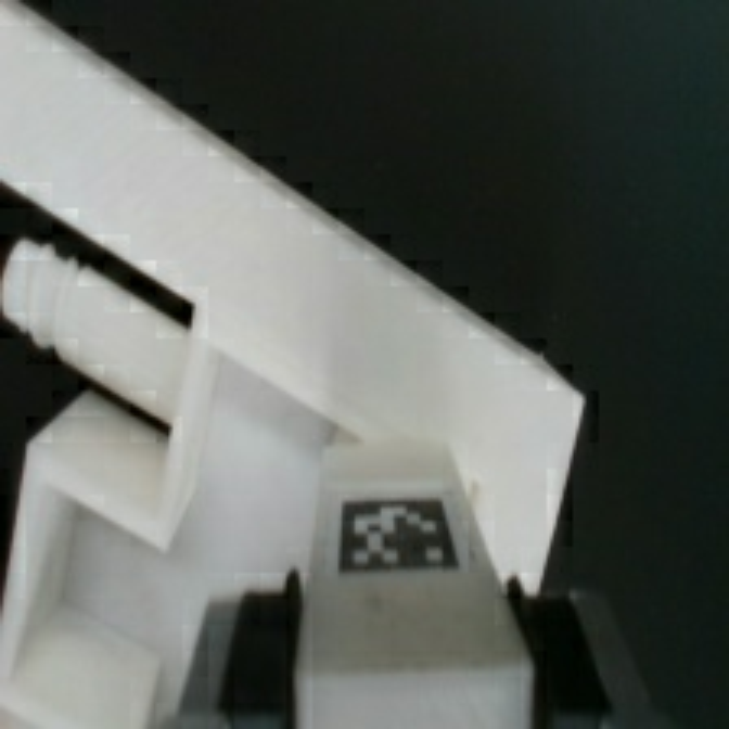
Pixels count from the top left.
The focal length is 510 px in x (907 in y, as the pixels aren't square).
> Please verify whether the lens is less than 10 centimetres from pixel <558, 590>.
no
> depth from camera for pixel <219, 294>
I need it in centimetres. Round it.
The depth is 12 centimetres.
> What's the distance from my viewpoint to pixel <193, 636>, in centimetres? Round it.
About 16 centimetres from the camera.
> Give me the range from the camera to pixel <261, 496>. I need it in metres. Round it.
About 0.15 metres.
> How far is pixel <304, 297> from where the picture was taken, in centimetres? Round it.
Close to 12 centimetres.
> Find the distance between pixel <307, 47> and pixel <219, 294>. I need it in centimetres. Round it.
Around 5 centimetres.
